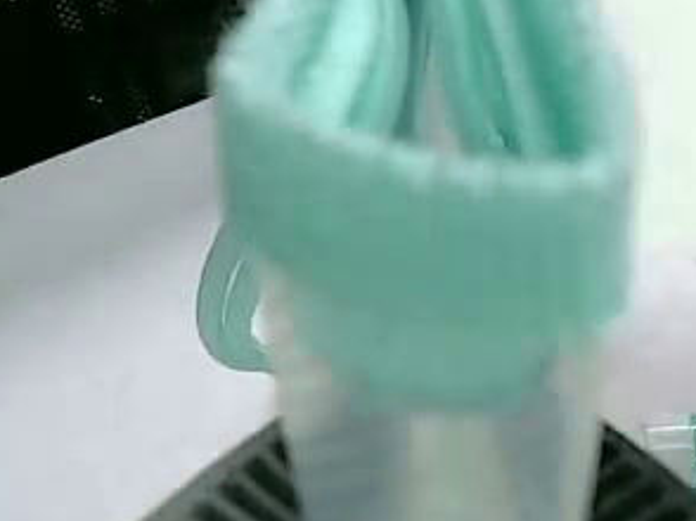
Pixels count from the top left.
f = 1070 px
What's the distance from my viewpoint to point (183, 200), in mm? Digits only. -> 435
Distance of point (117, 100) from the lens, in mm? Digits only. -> 595
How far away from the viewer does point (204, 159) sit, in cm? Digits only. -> 45.5
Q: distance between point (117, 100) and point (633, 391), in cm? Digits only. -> 37.4
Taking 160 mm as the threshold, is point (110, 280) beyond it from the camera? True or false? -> true
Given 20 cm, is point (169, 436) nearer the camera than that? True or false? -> false
